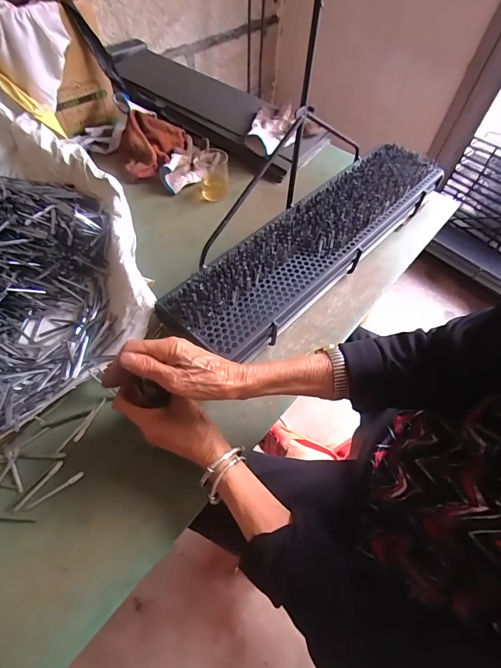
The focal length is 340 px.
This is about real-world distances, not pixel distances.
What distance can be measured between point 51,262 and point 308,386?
466mm

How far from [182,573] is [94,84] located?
1167 mm

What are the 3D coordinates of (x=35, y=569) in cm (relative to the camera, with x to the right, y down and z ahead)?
(-23.4, 25.6, 37.5)

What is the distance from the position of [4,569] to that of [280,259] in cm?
50.7

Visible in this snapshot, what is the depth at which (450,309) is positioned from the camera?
1324mm

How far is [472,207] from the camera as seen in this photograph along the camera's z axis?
4.466 feet

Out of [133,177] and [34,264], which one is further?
[133,177]

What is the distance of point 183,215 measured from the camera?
69.4 cm

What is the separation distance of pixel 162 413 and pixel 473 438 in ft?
1.013

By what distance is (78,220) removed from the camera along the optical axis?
58.6cm

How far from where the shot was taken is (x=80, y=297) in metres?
0.569

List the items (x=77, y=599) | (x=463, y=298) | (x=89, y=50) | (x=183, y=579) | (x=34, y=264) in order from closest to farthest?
1. (x=77, y=599)
2. (x=34, y=264)
3. (x=89, y=50)
4. (x=183, y=579)
5. (x=463, y=298)

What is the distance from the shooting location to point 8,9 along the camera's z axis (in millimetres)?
584

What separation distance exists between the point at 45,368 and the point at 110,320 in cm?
11.0

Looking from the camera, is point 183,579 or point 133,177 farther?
point 183,579

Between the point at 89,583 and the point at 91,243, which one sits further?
the point at 91,243

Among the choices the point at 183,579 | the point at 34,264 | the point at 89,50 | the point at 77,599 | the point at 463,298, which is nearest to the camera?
the point at 77,599

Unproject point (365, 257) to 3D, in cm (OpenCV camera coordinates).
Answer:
(21.6, -14.3, 64.7)

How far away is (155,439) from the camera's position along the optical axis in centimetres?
39.2

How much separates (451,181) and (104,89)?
4.292 ft

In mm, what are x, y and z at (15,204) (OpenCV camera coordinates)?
(-400, -220, 586)

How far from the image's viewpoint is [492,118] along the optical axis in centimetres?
122.6

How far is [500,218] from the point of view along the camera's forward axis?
131.1 cm
